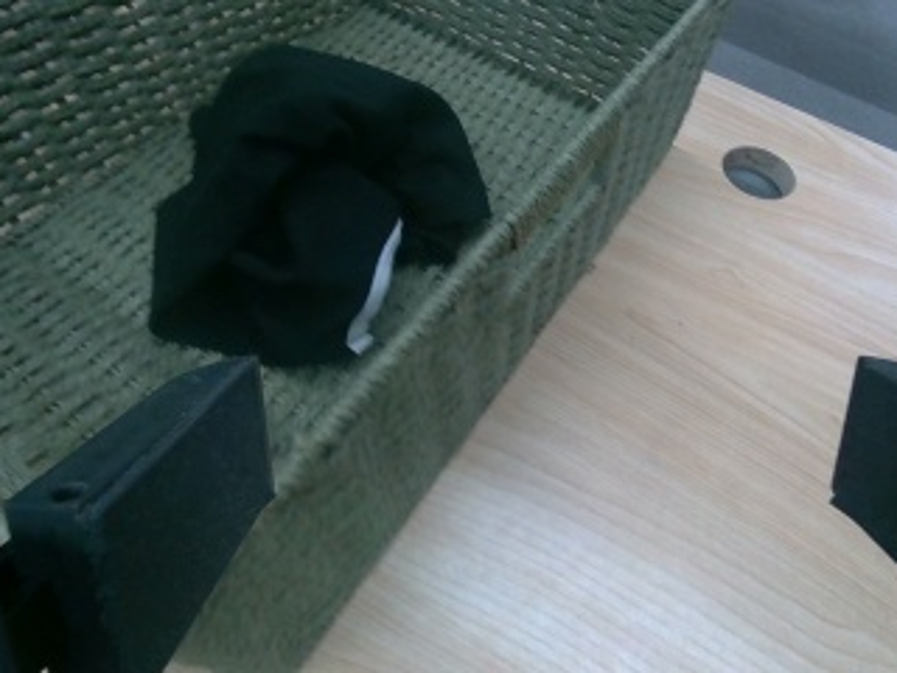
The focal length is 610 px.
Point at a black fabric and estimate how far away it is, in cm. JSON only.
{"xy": [332, 147], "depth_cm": 26.5}
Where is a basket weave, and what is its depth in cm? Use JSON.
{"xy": [54, 88], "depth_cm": 29.5}
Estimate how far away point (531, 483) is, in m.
0.275
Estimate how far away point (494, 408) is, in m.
0.292
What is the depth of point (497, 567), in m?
0.255
